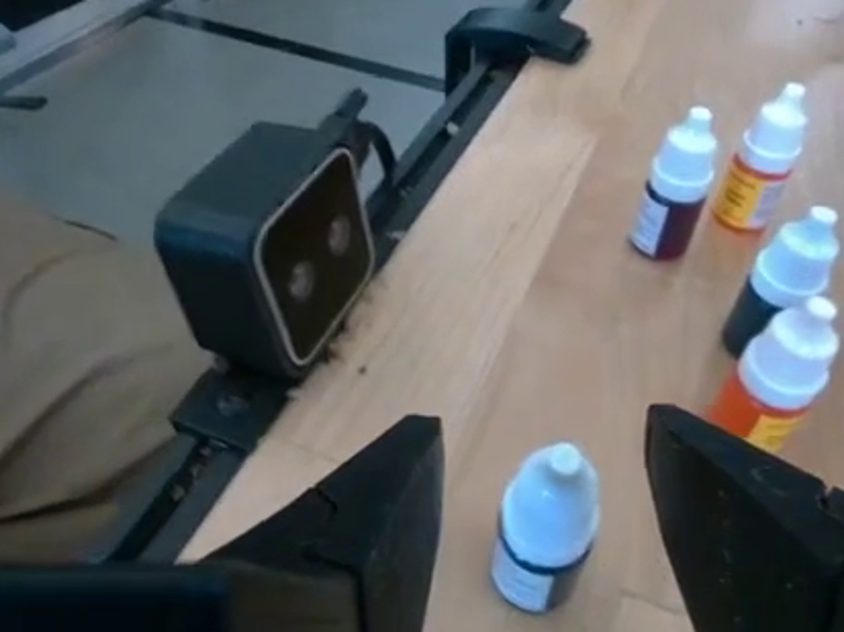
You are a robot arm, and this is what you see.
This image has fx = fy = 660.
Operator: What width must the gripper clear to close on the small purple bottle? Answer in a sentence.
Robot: The breadth of the small purple bottle is about 1.6 cm.
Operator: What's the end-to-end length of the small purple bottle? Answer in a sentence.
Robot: At its longest, the small purple bottle measures roughly 4.6 cm.
